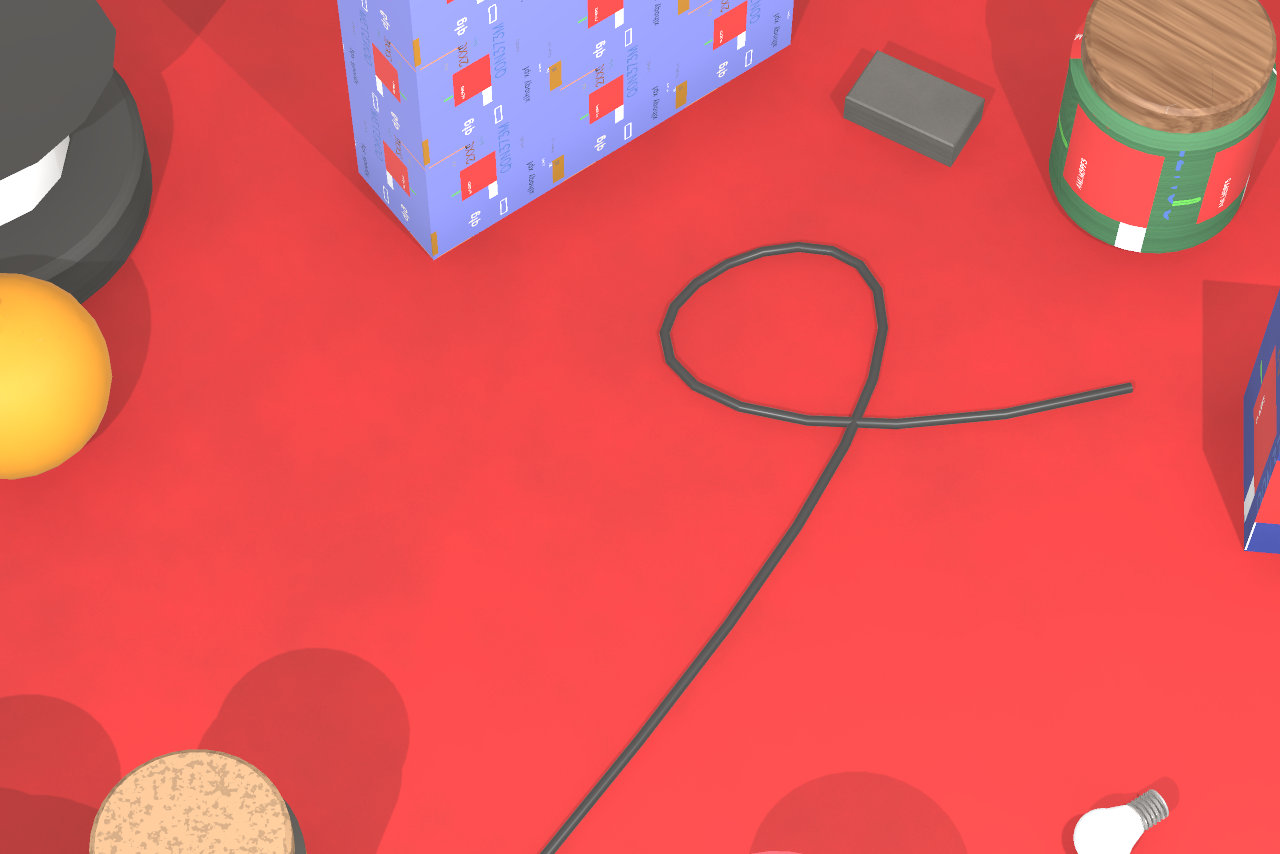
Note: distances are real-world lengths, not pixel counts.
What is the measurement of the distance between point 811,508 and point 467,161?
7.51 inches

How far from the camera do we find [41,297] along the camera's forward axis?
117.3 cm

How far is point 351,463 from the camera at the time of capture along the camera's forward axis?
47.81 inches

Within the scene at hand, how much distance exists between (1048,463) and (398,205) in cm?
28.0

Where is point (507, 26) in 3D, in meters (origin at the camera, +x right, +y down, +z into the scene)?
(-0.050, -0.150, 1.170)

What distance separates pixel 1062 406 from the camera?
122.7 centimetres

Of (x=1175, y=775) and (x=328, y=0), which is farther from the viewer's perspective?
(x=328, y=0)

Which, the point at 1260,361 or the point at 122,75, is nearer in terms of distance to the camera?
the point at 1260,361

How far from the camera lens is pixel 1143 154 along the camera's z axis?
120.4cm

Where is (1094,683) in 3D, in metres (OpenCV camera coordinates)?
(0.170, 0.096, 1.168)

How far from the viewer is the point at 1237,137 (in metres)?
1.20

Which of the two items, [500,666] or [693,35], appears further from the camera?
[693,35]

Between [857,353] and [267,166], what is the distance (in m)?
0.26

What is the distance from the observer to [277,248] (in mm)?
1265

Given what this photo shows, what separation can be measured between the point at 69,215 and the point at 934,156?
35.1 centimetres

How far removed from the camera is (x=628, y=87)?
4.130 feet

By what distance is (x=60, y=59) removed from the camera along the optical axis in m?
1.14
